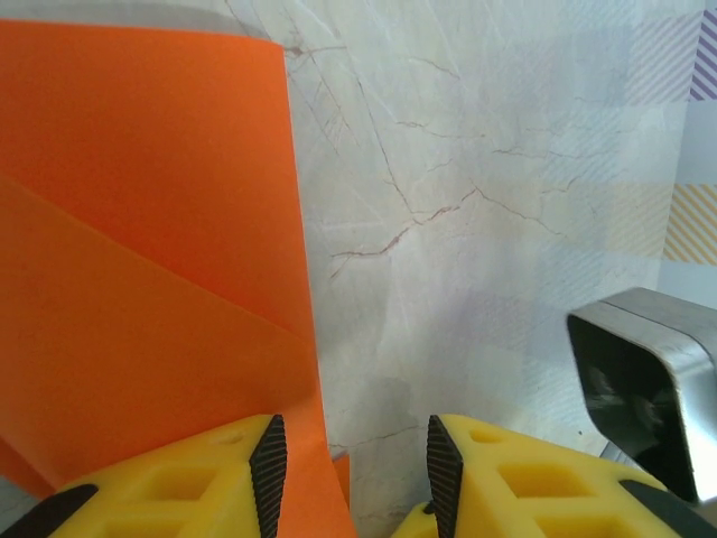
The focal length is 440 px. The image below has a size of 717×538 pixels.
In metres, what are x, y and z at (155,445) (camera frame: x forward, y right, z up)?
(0.075, -0.034, -0.030)

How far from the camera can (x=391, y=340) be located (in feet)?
0.418

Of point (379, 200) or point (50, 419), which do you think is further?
point (379, 200)

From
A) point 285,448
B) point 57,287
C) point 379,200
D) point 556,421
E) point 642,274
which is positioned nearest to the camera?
point 57,287

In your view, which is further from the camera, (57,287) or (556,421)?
(556,421)

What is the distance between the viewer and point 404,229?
0.124 m

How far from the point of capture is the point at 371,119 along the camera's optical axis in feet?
0.349

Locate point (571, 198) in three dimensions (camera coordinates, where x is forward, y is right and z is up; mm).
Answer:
(222, 111, 36)

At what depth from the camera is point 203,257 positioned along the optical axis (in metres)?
0.075

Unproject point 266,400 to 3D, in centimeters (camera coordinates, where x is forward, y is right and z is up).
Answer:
(9.0, -1.8, -2.7)

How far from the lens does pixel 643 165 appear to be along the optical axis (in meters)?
0.324

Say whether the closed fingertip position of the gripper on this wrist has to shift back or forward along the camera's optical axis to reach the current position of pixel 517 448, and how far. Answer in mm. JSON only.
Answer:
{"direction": "back", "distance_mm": 22}

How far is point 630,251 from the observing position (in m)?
0.340

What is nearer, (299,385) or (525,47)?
(299,385)

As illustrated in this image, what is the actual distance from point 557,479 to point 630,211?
1.028 ft

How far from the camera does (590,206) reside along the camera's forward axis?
24.6cm

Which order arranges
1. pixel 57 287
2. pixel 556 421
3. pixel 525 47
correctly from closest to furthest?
1. pixel 57 287
2. pixel 525 47
3. pixel 556 421

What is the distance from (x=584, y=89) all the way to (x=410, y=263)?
0.495ft

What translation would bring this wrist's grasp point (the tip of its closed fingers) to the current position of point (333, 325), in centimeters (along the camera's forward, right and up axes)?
(1.6, -0.5, 2.2)

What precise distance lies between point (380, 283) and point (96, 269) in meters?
0.072

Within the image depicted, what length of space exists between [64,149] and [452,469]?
0.076 m

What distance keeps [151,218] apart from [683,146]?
585 mm

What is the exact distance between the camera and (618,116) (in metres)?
0.257

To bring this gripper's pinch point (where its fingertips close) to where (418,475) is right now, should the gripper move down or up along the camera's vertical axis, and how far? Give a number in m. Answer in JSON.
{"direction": "down", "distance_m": 0.036}

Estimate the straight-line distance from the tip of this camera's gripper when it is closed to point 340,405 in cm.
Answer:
2.3

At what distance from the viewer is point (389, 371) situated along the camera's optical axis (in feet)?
0.425

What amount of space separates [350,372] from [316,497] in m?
0.031
